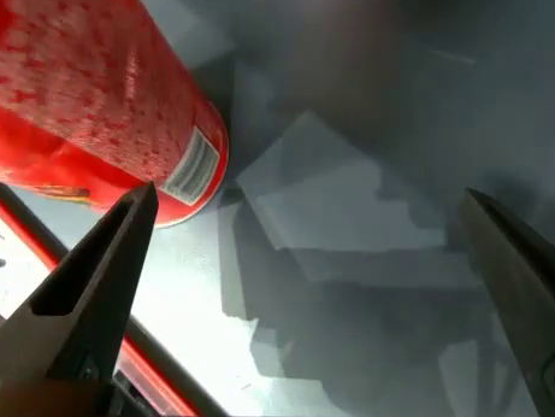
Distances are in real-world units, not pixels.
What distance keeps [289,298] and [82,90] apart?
124 millimetres

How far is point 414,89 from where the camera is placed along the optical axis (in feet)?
0.63

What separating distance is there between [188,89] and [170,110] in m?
0.02

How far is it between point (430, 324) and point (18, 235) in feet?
0.66

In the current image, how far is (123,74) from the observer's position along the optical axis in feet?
0.31

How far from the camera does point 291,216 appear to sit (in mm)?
185

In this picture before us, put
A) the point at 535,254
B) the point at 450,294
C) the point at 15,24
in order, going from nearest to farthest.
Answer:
the point at 15,24 < the point at 535,254 < the point at 450,294

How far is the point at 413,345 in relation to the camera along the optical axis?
0.555 feet

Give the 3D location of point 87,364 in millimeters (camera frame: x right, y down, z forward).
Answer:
(-37, 31, 77)

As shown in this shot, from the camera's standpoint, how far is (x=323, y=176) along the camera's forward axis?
0.19 metres

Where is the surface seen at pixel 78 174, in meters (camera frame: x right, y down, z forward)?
(-0.053, -0.009, 0.105)

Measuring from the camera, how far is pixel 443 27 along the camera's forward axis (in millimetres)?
197

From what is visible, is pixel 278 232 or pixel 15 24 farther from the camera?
pixel 278 232

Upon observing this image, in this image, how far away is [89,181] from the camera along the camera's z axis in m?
0.11

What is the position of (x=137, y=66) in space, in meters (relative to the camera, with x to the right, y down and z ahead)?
(-0.035, -0.036, 0.100)

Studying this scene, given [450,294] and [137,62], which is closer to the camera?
[137,62]

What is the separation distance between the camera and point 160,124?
11.9cm

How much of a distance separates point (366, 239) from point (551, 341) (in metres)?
0.10

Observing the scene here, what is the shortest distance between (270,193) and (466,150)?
0.10 meters

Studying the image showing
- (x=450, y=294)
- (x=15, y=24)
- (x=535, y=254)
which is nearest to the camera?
(x=15, y=24)

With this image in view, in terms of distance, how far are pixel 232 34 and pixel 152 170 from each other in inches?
4.48

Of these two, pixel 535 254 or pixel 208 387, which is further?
pixel 208 387

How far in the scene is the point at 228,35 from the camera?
20.8 cm
